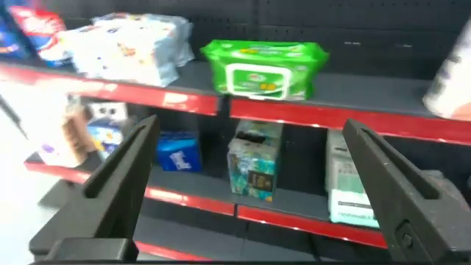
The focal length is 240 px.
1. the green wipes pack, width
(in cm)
10.8 centimetres.
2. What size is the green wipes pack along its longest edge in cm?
19.3 centimetres.
